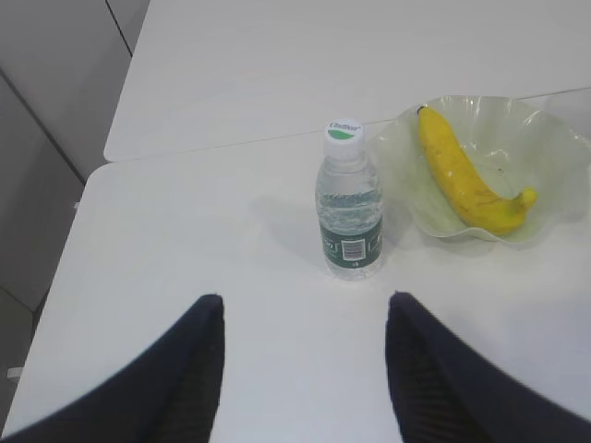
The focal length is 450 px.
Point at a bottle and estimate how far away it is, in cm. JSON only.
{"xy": [347, 184], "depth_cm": 36.1}
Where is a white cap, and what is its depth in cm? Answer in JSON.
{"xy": [343, 133], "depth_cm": 33.2}
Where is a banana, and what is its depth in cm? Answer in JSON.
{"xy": [481, 208], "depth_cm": 43.3}
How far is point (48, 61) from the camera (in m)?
1.11
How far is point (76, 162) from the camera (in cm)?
135.7
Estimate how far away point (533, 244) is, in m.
0.45
